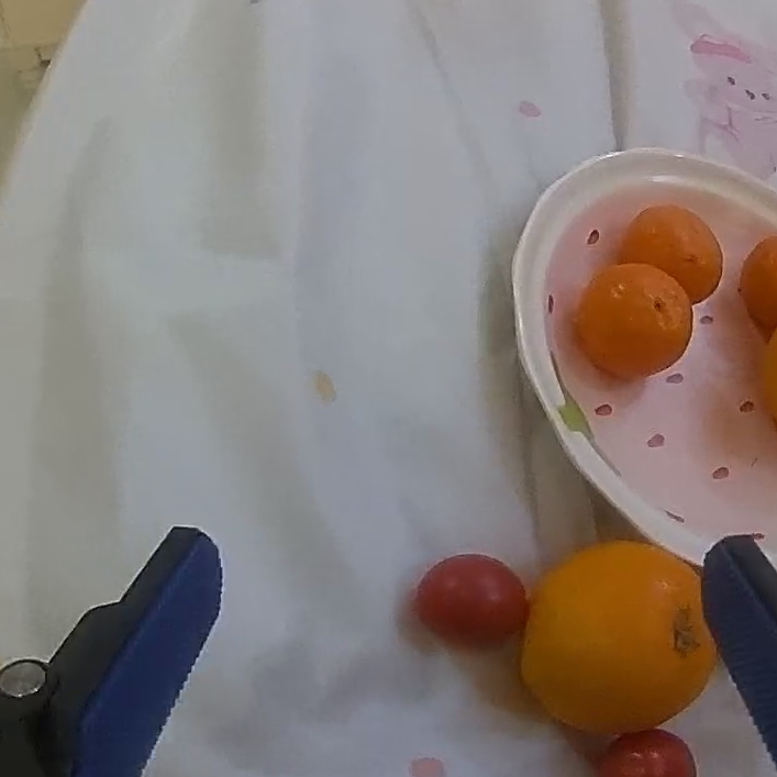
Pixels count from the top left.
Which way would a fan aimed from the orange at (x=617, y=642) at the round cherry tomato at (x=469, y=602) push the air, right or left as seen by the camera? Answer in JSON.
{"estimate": "left"}
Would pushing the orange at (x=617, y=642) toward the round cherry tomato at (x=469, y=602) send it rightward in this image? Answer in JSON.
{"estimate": "no"}
